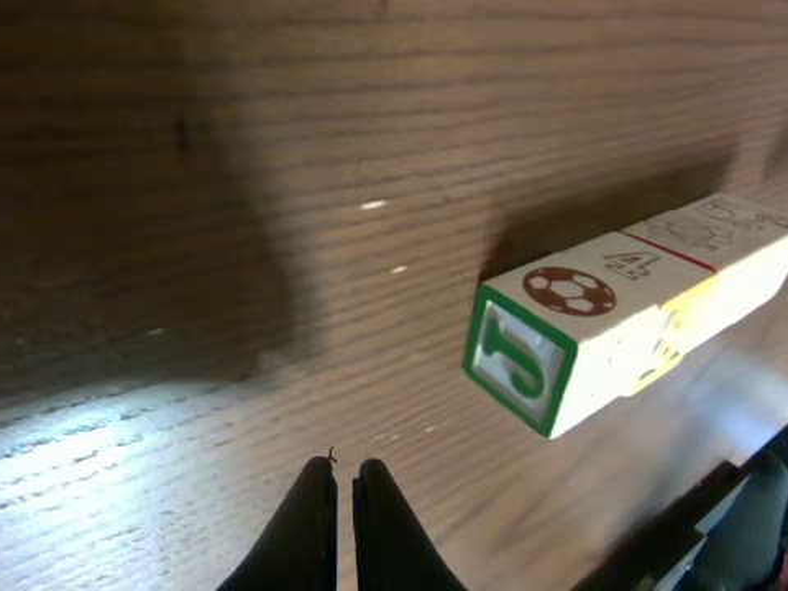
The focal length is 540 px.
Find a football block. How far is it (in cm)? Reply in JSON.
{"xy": [591, 319], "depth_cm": 11.7}
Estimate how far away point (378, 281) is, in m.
0.110
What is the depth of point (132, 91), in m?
0.068
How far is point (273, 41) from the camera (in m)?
0.075
